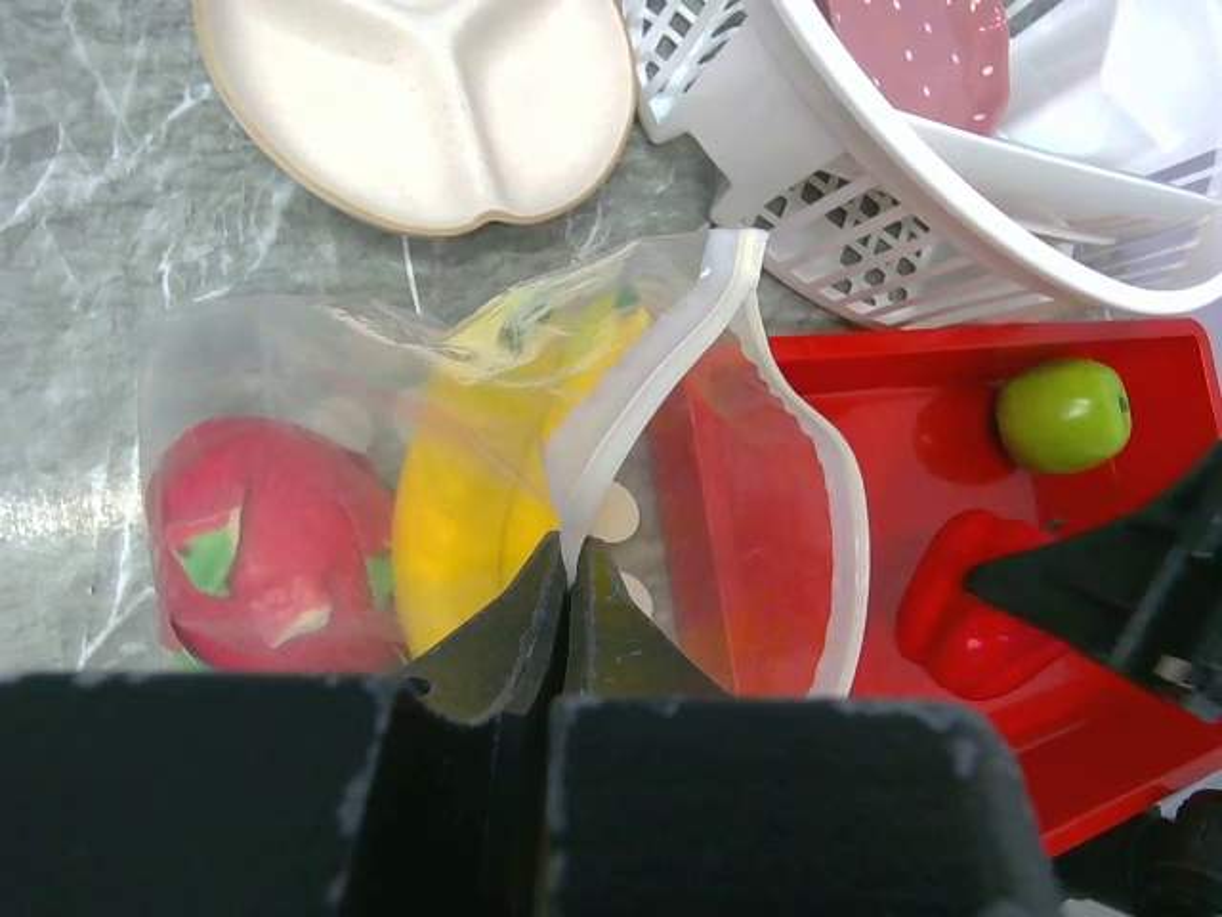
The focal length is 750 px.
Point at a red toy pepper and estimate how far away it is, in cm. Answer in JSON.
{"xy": [974, 648], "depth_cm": 37.3}
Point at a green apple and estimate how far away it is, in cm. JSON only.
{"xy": [1062, 411], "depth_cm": 47.0}
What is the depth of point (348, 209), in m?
0.333
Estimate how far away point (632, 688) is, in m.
0.076
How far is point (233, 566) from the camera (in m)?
0.241
